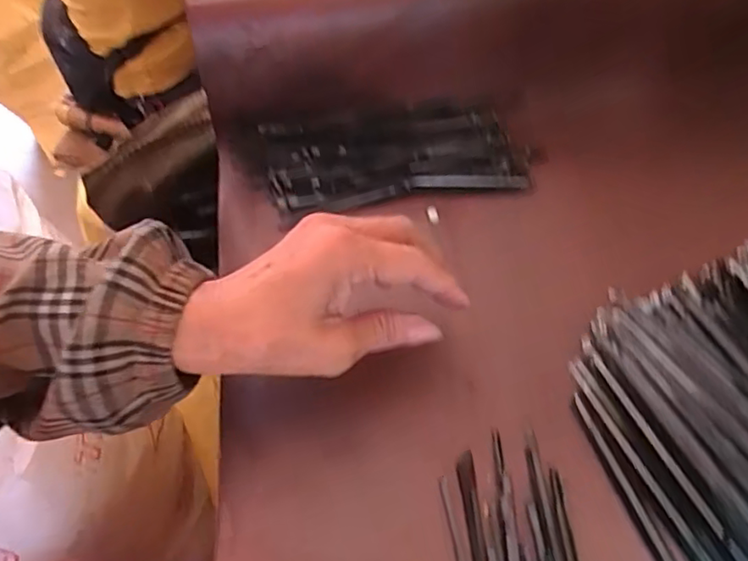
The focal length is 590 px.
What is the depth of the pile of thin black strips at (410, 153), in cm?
44.5
